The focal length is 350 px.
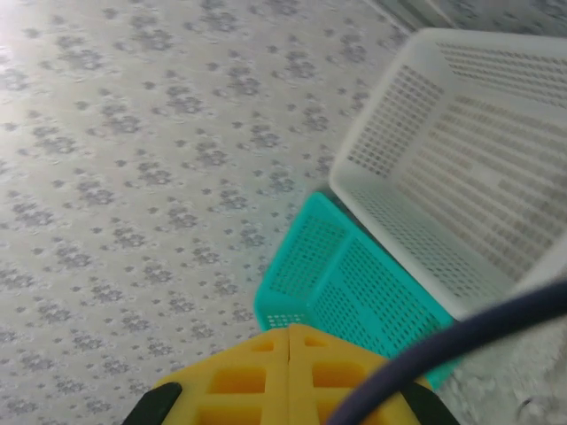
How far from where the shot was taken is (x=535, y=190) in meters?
0.40

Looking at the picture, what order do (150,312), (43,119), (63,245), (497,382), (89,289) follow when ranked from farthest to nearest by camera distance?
(150,312) > (89,289) > (63,245) > (43,119) > (497,382)

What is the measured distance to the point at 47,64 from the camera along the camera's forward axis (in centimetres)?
40.4

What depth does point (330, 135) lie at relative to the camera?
57.2cm

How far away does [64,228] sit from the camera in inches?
19.80

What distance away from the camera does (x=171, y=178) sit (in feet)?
1.70

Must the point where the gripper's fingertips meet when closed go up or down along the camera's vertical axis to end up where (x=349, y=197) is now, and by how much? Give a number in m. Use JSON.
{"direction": "up", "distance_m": 0.059}

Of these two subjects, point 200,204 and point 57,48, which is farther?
point 200,204

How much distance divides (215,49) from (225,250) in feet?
1.07

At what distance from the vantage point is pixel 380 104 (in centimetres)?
53.5

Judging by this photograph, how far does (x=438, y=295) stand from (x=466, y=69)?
12.53 inches

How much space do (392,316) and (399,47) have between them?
41.5cm

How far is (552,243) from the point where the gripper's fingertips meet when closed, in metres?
0.40

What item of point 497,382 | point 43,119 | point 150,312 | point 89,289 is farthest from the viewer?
point 150,312

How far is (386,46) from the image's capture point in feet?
1.74

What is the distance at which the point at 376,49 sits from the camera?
0.53m

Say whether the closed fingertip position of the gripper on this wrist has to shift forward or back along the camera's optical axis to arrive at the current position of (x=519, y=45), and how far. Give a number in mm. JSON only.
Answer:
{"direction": "forward", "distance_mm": 260}

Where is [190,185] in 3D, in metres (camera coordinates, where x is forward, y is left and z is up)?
(0.535, 0.145, 0.042)

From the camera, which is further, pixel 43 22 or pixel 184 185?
pixel 184 185

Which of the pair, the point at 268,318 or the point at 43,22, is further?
the point at 268,318

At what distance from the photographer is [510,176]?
42.3 cm

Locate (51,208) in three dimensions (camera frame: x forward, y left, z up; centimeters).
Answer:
(48.3, 32.8, 0.6)

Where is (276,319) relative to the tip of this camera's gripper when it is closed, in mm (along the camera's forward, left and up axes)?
(544, 16, -161)

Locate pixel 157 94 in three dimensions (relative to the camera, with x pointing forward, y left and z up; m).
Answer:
(0.458, 0.169, 0.158)

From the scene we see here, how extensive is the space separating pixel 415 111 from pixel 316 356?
0.55m

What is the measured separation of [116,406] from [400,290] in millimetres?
631

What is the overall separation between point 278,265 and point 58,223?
357mm
